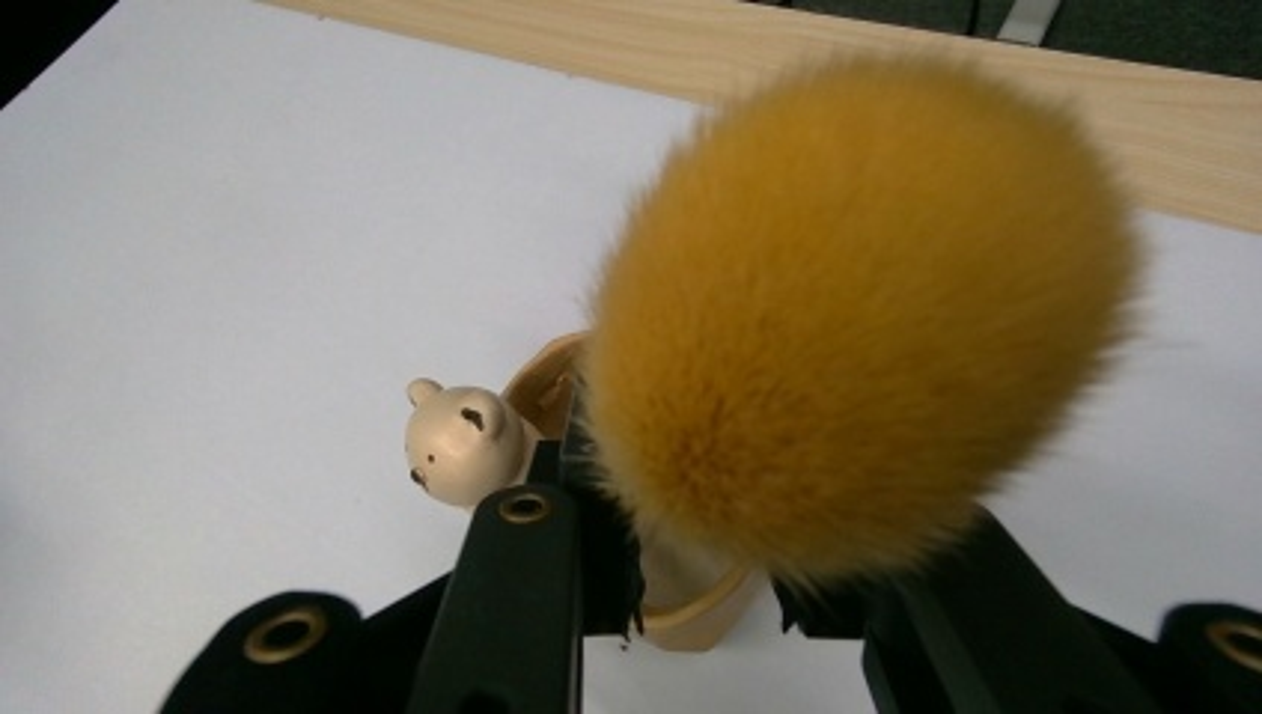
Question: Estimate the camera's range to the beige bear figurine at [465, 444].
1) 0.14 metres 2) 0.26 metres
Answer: 1

